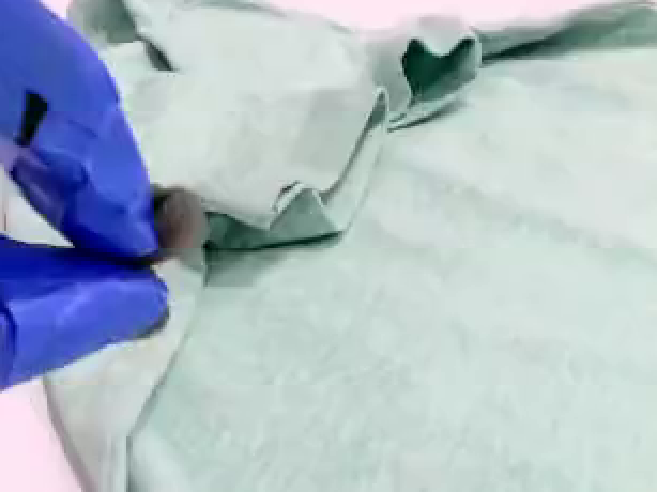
> Does the point at (287,317) appear closer to the camera than the point at (557,490) in this picture? (yes/no)
no
> Which is further into the scene, the point at (313,159) or the point at (416,63)?
point at (416,63)
> Please give distance of the point at (495,356) from the point at (416,63). Answer in m. Digits only.
0.107
> What's the distance to the point at (563,383) from the camera position, in m? Digits only.
0.145
> Depth reading at the point at (495,356), in m? Digits only.
0.150
> Depth reading at the point at (497,460), in m? Digits only.
0.131
